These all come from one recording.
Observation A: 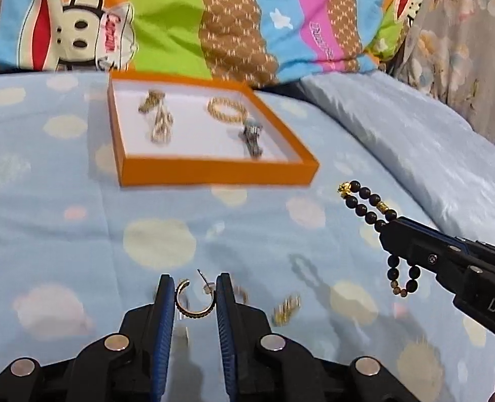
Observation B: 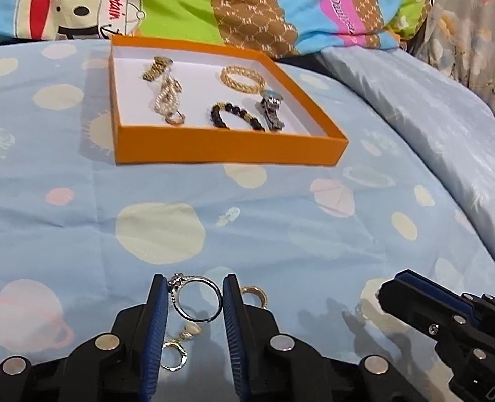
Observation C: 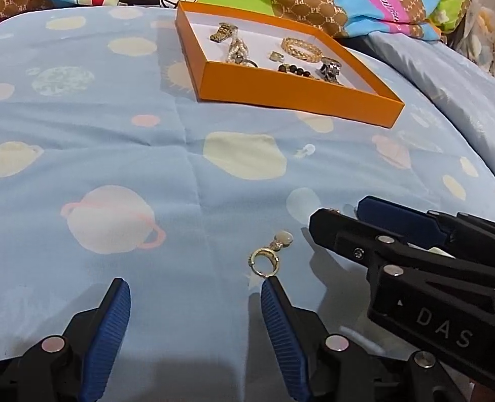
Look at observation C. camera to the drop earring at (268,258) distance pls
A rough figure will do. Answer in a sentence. The distance from the camera to the drop earring at (268,258) is 0.15 m.
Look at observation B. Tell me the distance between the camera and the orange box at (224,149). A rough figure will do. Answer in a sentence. The scene depth at the orange box at (224,149) is 0.23 m.
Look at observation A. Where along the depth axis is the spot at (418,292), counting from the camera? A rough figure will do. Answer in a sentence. The depth of the spot at (418,292) is 0.28 m.
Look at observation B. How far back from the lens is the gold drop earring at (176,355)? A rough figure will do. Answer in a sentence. Along the camera's viewing axis, the gold drop earring at (176,355) is 0.14 m out.
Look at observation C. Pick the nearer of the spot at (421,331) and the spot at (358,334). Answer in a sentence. Between the spot at (421,331) and the spot at (358,334), the one that comes first in depth is the spot at (421,331).
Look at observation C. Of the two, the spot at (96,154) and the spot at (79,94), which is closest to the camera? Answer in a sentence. Comparing the spot at (96,154) with the spot at (79,94), the nearer to the camera is the spot at (96,154).
